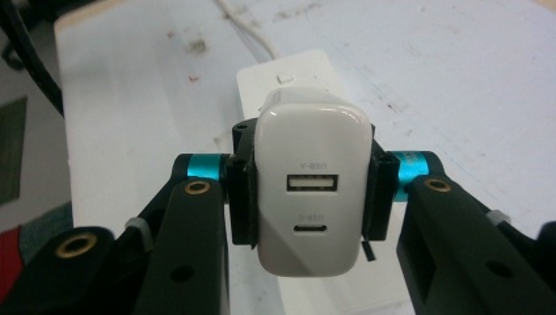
Along its longest axis, how long is the small white charger (cm)? Round it. Digits only.
4
Confirm or deny: the small white charger is wider than 6cm.
no
